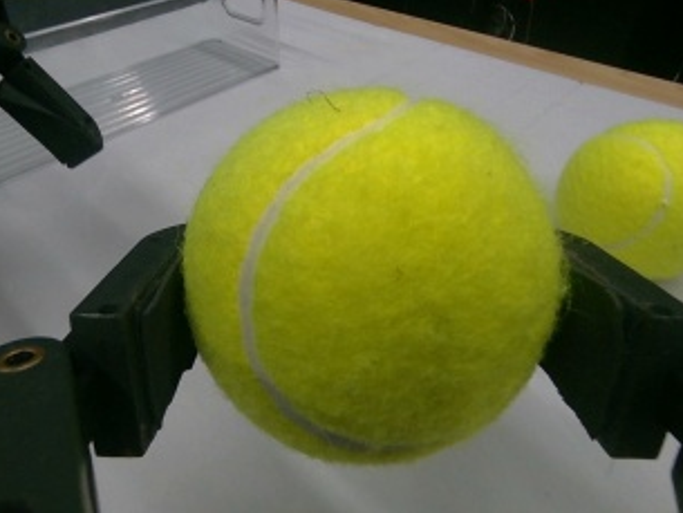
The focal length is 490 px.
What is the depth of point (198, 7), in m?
0.31
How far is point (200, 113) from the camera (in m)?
0.34
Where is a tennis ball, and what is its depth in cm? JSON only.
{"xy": [375, 272], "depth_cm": 5.2}
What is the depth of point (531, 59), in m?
0.43
